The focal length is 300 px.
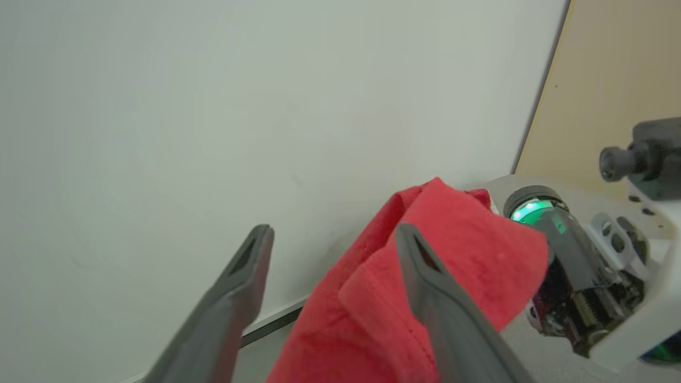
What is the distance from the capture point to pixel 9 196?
37.3 centimetres

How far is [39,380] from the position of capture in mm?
449

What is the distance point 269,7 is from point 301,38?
0.268 feet

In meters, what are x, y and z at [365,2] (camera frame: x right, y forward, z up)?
(0.055, 0.680, 0.412)

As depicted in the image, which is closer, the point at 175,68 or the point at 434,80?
the point at 175,68

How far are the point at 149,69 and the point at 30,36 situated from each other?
0.14 meters

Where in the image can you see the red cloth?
[377,319]

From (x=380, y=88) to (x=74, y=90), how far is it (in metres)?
0.63

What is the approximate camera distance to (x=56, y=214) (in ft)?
1.36

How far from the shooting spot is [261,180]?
2.096ft

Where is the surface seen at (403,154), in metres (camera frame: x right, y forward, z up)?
(0.192, 0.950, 0.112)

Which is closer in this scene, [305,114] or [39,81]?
[39,81]

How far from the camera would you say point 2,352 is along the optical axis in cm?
40.4

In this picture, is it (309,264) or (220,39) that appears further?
(309,264)

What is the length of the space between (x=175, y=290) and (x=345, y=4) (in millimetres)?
682

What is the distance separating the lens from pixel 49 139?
0.39 metres

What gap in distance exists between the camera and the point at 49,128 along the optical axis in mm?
386

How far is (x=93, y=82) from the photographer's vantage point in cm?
40.6
